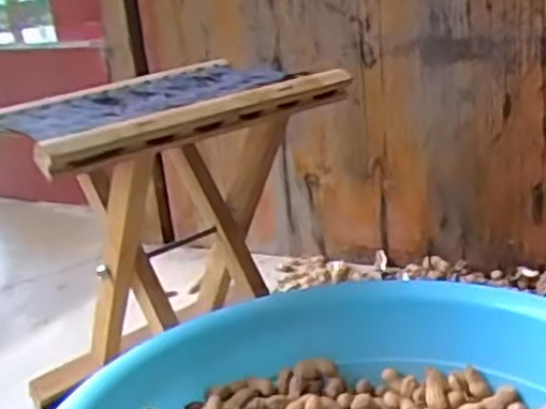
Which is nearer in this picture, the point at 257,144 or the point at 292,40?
the point at 257,144

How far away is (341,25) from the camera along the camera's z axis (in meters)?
0.988

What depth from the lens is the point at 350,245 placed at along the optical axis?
1.121m

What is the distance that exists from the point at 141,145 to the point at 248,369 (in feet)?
0.728

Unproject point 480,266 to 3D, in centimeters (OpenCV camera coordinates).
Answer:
(29.3, 8.7, 101.3)

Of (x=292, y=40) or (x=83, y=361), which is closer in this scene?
(x=83, y=361)

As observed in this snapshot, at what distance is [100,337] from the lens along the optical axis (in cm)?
80.2

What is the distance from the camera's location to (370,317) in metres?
0.661

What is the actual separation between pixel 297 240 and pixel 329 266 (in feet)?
0.267

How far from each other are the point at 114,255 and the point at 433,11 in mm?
508

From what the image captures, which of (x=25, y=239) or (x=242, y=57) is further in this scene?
(x=25, y=239)

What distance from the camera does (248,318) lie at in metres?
0.648

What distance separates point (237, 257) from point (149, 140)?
9.08 inches

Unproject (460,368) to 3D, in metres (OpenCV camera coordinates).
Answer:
(0.168, 0.148, 0.642)

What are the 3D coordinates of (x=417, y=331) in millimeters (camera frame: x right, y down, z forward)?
(133, 117, 658)

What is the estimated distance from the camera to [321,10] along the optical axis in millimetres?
1011

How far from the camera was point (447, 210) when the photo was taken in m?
0.994

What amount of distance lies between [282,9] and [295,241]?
35.4cm

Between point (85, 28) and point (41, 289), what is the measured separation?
2.716 ft

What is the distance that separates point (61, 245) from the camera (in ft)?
4.518

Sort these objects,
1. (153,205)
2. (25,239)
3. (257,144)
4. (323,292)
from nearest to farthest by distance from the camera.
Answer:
1. (323,292)
2. (257,144)
3. (153,205)
4. (25,239)

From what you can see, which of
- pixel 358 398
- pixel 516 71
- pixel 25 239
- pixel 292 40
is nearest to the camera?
pixel 358 398

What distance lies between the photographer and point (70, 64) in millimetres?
1418
